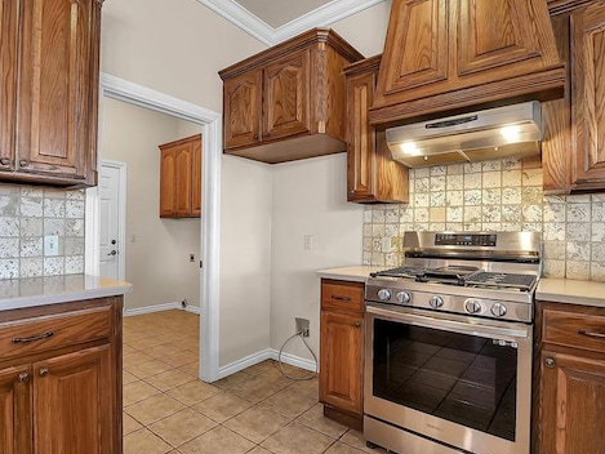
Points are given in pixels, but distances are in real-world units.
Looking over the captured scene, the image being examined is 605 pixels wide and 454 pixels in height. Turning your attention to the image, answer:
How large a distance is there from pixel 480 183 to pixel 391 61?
0.96 meters

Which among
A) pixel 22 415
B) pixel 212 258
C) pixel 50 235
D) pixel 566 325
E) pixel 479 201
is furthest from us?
pixel 212 258

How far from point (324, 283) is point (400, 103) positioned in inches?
46.4

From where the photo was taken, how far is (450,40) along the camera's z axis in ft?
6.35

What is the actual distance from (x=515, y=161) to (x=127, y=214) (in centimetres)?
458

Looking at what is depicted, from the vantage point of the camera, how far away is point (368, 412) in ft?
6.63

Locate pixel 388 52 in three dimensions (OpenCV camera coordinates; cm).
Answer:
(51, -104, 214)

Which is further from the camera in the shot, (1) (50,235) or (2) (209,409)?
(2) (209,409)

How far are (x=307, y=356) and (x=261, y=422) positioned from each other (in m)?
0.95

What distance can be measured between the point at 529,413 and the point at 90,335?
1949mm

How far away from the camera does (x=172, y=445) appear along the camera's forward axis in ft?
6.43

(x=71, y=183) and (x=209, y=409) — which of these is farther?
(x=209, y=409)

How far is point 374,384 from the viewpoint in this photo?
6.61 ft

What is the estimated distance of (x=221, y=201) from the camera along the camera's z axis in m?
2.92

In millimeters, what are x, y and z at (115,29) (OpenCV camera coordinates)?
(-1172, -1236, 2168)

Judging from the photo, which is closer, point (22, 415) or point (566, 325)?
point (22, 415)

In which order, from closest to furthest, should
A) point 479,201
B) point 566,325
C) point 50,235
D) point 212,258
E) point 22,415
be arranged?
point 22,415 → point 566,325 → point 50,235 → point 479,201 → point 212,258

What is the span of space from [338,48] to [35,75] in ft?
6.10

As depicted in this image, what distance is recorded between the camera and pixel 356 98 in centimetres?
247

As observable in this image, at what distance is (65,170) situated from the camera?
1628 millimetres

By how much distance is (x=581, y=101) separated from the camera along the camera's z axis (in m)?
1.79

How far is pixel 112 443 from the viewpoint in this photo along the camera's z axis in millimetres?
1567

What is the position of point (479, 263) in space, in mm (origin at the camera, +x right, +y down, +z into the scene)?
(1088, 229, 2229)
